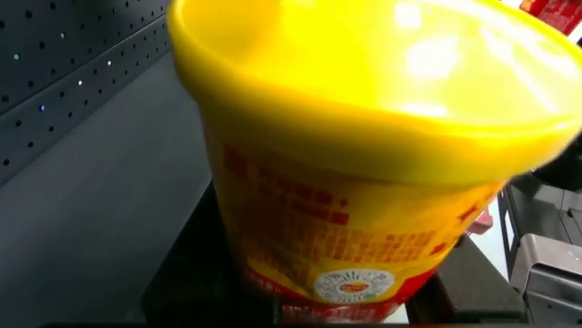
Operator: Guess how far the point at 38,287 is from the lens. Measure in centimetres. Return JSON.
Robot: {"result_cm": 19.3}
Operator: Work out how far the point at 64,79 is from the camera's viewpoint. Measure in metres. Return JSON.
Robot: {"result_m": 0.288}
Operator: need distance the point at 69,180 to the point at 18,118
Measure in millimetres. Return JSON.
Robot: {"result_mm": 66}
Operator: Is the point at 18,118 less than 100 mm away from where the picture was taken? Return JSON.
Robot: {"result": false}
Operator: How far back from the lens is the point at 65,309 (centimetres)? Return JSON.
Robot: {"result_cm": 18.7}
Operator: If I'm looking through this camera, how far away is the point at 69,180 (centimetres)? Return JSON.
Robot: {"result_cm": 25.8}
